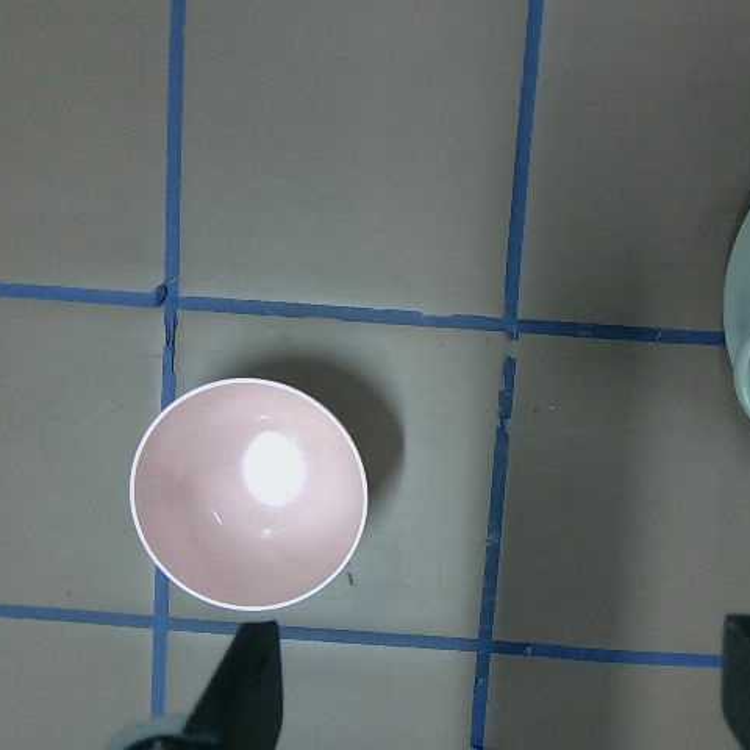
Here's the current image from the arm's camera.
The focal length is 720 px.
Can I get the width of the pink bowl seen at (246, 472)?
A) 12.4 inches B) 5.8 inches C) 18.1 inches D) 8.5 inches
B) 5.8 inches

